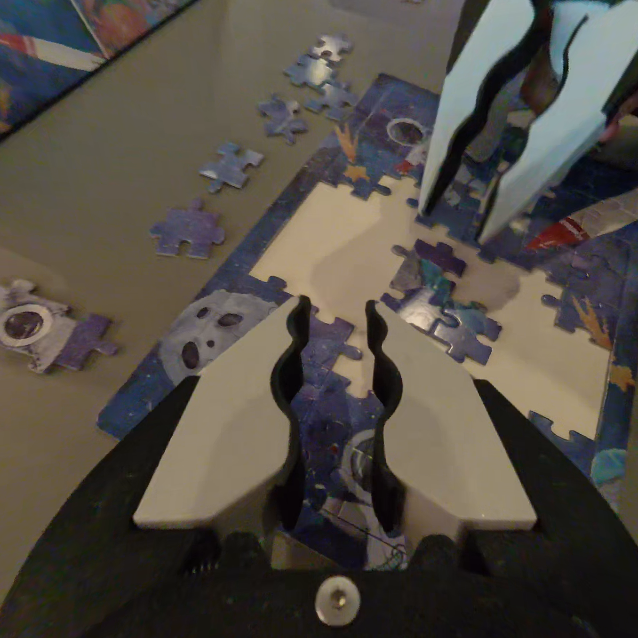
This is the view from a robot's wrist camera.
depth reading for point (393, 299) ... 20 cm
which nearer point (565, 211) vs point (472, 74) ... point (472, 74)
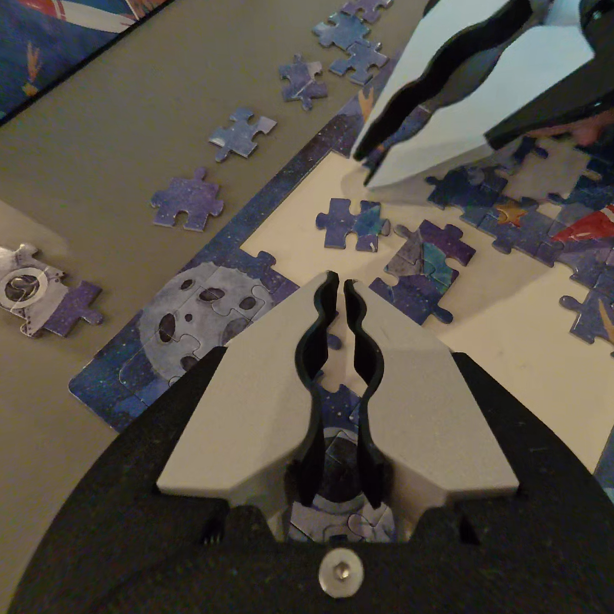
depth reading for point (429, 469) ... 6 cm
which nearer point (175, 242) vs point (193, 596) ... point (193, 596)
